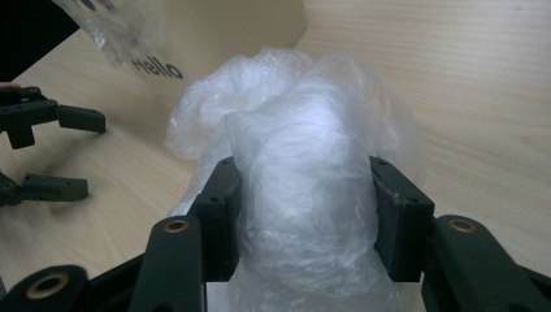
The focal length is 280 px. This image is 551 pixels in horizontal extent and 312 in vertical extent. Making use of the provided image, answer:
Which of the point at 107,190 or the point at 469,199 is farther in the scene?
the point at 107,190

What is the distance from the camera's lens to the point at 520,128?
158 mm

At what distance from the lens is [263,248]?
78 millimetres

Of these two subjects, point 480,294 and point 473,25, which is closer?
point 480,294

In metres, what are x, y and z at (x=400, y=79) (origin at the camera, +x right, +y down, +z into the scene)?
(0.092, -0.056, 0.206)

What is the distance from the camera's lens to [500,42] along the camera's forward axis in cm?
19.6

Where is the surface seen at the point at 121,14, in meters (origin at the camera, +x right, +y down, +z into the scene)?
(-0.101, -0.093, 0.184)

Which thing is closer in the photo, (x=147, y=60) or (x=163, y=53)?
(x=163, y=53)

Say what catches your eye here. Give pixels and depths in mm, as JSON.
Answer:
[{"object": "bag", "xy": [306, 150], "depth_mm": 87}]

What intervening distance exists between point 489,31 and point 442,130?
97 mm

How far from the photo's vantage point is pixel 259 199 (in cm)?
8.2

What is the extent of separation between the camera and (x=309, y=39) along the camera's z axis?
269 mm

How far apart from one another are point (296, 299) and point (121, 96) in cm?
32.5

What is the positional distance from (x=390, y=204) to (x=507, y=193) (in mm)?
109

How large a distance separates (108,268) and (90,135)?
0.545ft

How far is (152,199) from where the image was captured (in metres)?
0.218

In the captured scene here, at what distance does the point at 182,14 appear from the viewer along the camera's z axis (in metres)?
0.175

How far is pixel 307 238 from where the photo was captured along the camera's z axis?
0.078 m
